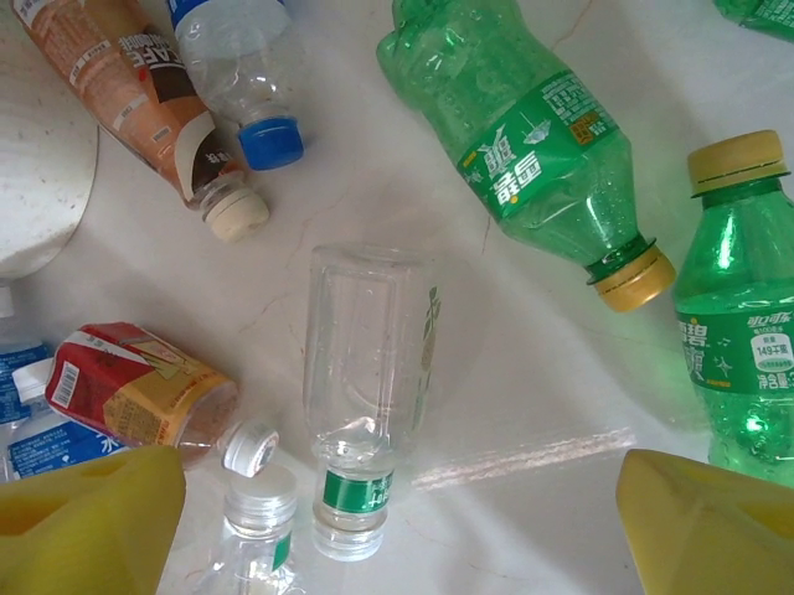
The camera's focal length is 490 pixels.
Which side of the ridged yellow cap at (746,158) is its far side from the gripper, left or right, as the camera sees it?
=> Right
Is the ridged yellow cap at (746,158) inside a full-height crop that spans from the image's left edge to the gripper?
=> No
